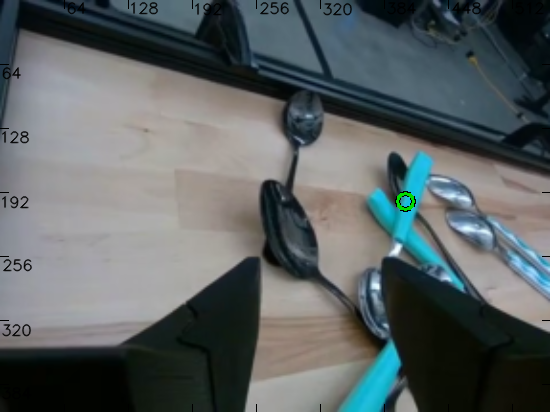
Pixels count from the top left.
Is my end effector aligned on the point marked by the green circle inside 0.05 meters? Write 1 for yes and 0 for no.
0

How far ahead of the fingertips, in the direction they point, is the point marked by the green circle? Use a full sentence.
Measured along the approach axis, the fingertips are short of the point marked by the green circle by 0.201 meters.

